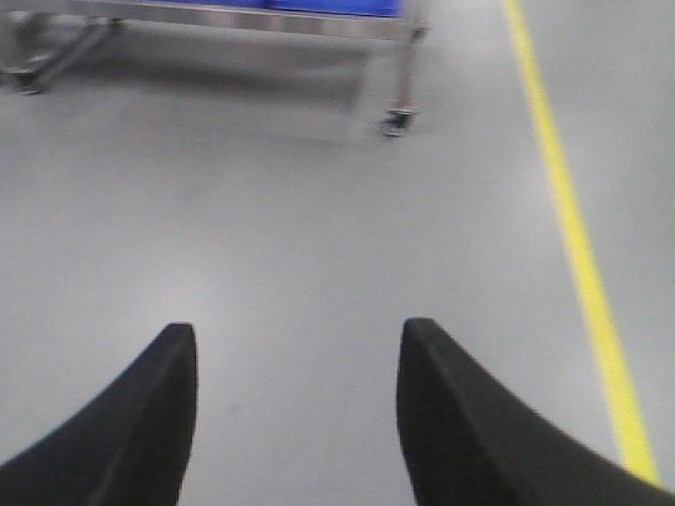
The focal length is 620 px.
**Depth check: is pixel (146, 161) in front of pixel (431, 40) from the camera's point of view?
A. Yes
B. No**
A

**Is the distance from the camera to pixel (69, 352) greater than the distance to pixel (600, 68)?
A. No
B. Yes**
A

**how far is pixel (146, 161) from pixel (600, 68) in real life
A. 1.01 meters
B. 0.31 meters
C. 1.82 meters
D. 0.56 meters**
C

**At what distance from the camera does pixel (503, 382) appear?
A. 7.23 meters
B. 4.14 meters
C. 1.36 meters
D. 2.37 meters**
C

**What's the range from the camera to pixel (417, 119)?
A. 2.19 meters
B. 4.63 meters**
A

